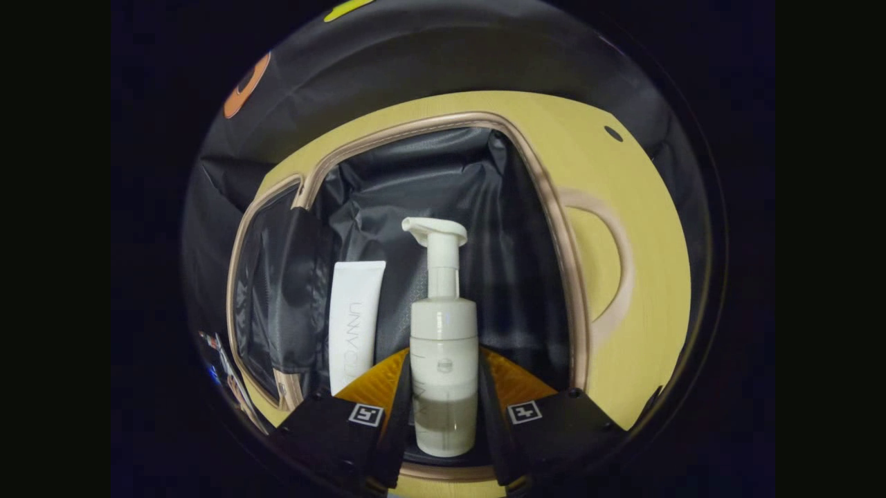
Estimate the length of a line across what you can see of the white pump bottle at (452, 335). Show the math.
Actual size ≈ 3.6 cm
Opposite edges: (410, 338), (476, 334)
Size in pixels = √((476 - 410)² + (338 - 334)²) = 66 px
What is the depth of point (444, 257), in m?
0.13
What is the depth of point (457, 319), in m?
0.12
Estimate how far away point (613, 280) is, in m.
0.20
